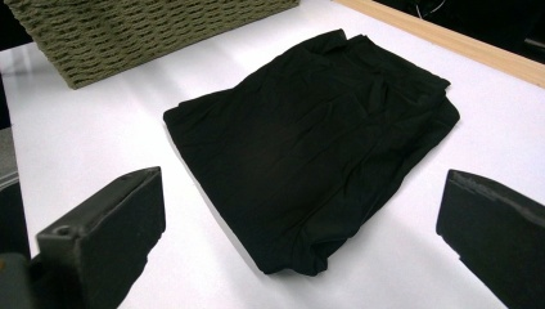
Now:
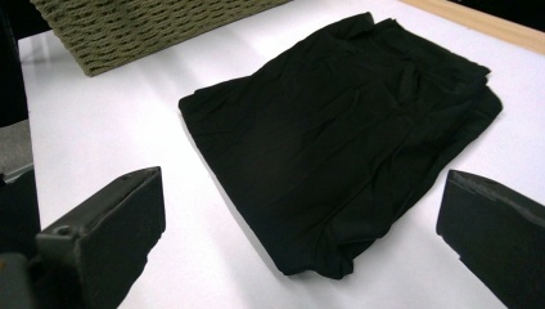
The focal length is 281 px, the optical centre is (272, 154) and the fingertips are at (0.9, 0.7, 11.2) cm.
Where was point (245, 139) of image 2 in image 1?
[227, 149]
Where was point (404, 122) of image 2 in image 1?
[372, 132]
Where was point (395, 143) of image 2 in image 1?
[364, 151]
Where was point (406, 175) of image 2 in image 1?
[374, 180]
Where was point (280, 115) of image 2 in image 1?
[260, 126]
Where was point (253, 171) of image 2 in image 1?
[235, 179]
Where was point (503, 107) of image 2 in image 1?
[460, 117]
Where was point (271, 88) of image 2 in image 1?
[252, 100]
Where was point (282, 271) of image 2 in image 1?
[262, 270]
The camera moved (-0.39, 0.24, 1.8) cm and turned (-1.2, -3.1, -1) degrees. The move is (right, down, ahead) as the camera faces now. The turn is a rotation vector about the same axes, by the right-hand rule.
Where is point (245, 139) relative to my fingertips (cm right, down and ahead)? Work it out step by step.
Match in image 1: (227, 149)
Lens distortion: small
Without the rotation = (227, 149) rotated by (1.2, 3.1, 1) degrees = (243, 143)
Disparity in y = 143 − 139 = 4 px, too small to triangulate
Depth by eye ≈ 24.8 cm
Right of the camera = (x − centre x) × depth ÷ focal length = (245 − 272) × 24.8 ÷ 281 = -2.4 cm
Down from the camera = (y − centre y) × depth ÷ focal length = (139 − 154) × 24.8 ÷ 281 = -1.3 cm
Offset = (right, down, depth) − fingertips = (-2.4, -1.3, 24.8) − (0.9, 0.7, 11.2) = (-3.3, -2.0, 13.6) cm
Would the fingertips close on that exact spot? no
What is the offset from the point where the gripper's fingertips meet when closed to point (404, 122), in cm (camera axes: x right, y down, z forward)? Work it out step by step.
Match in image 1: (372, 132)
Lens distortion: small
Without the rotation = (372, 132) rotated by (1.2, 3.1, 1) degrees = (390, 127)
Disparity in x = 390 − 404 = -14 px
Pixels from centre = 390 − 272 = 118 px
Depth = (focal length × move right − pixels from centre × move ahead) ÷ disparity = (281 × (-0.39) − 118 × 1.8) ÷ (-14) = (-109.59 − 212.4) ÷ (-14) = -321.99 ÷ (-14) = 23.0 cm
Right of the camera = (x − centre x) × depth ÷ focal length = (404 − 272) × 23.0 ÷ 281 = 10.8 cm
Down from the camera = (y − centre y) × depth ÷ focal length = (122 − 154) × 23.0 ÷ 281 = -2.6 cm
Offset = (right, down, depth) − fingertips = (10.8, -2.6, 23.0) − (0.9, 0.7, 11.2) = (9.9, -3.3, 11.8) cm
Would the fingertips close on that exact spot? no
